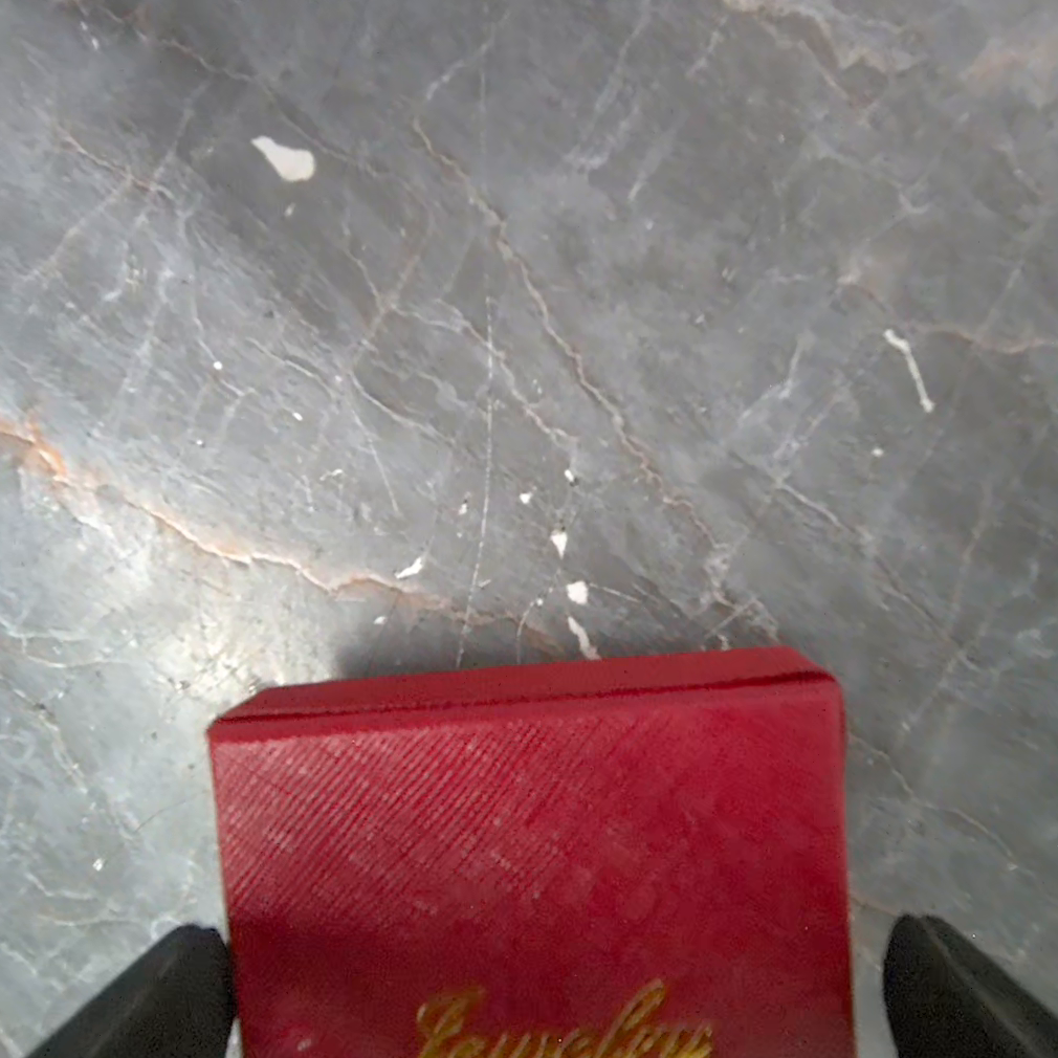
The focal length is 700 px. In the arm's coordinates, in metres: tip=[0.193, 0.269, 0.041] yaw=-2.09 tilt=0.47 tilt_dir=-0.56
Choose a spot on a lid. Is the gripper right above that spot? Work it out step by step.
Lid: at (528, 802)
Where the gripper would land: (562, 955)
Offset right in the image: about -0.005 m
Offset up in the image: about 0.020 m
Image right, in the arm's axes = (cos(yaw), sin(yaw)) = (cos(-2.09), sin(-2.09)) = (-0.496, -0.868)
Image up, in the arm's axes = (-sin(yaw), cos(yaw)) = (0.868, -0.496)
Move = offset right * image right + offset up * image up = -0.005 * (-0.496, -0.868) + 0.020 * (0.868, -0.496) = (0.020, -0.006) m
New position = tip + move = (0.193, 0.269) + (0.020, -0.006) = (0.213, 0.263) m
Length of the move = sqrt(0.020^2 + (-0.006)^2) = 0.021 m
Lined up (within 0.02 m)? 0.021 >= 0.02, so no
